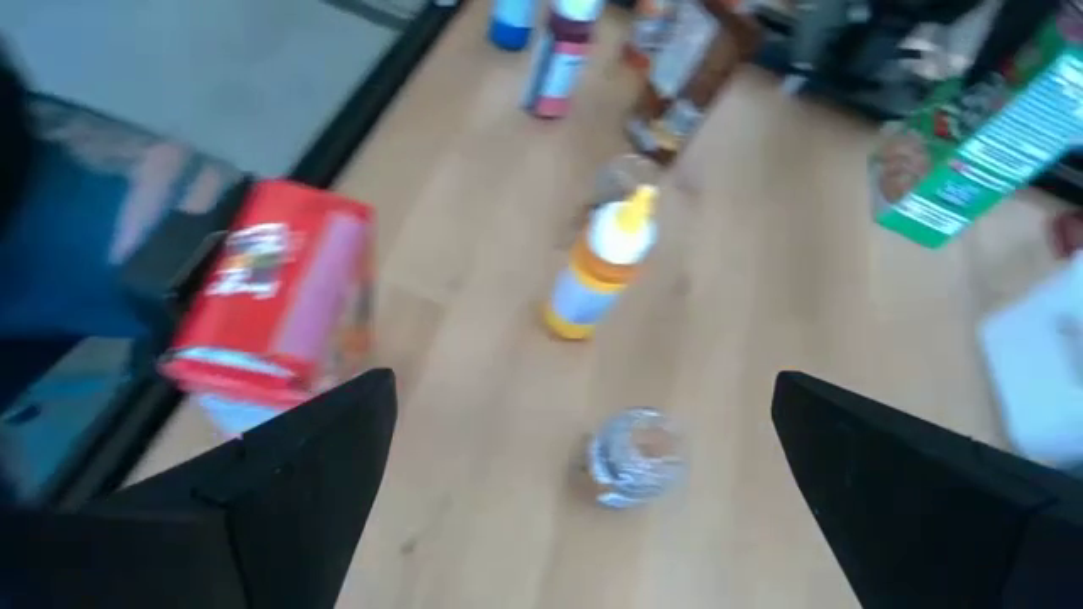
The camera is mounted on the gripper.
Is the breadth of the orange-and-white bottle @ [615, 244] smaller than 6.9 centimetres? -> yes
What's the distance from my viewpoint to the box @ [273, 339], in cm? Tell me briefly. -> Roughly 16.0 centimetres.
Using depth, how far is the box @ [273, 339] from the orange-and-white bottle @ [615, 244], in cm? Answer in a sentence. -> They're about 15.2 centimetres apart.
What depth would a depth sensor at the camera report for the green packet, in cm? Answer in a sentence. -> Its depth is about 27.5 centimetres.
